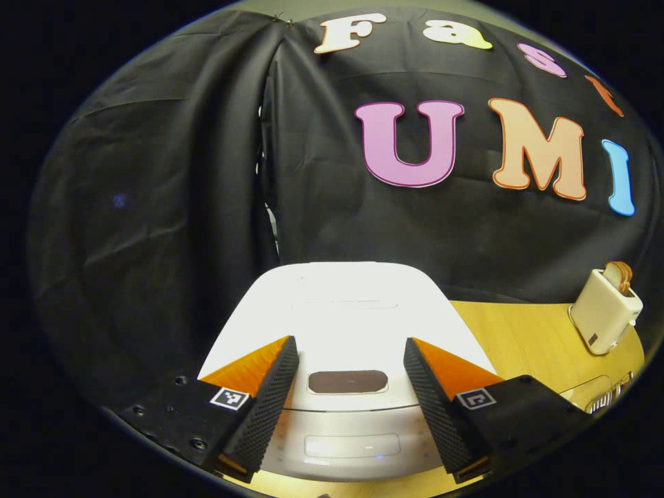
Prompt: How far does the camera sit from point (x=207, y=343), in cm? Leave out the unit.
Response: 50.1

Prompt: Farther one, point (x=437, y=362) or point (x=199, y=204)?
Response: point (x=199, y=204)

Prompt: Find the distance between point (x=177, y=203) and the camera. (Unit: cm) Leave out the unit.
Response: 40.2

Prompt: How far does the camera sit from point (x=441, y=164), in cm? Leave out the unit.
Response: 46.0

Prompt: What depth would a depth sensor at the camera report for point (x=317, y=129), in cm? Leave out the unit.
Response: 54.8

Prompt: depth of point (x=450, y=192)
(Unit: cm) Leave out the unit.
Response: 47.7

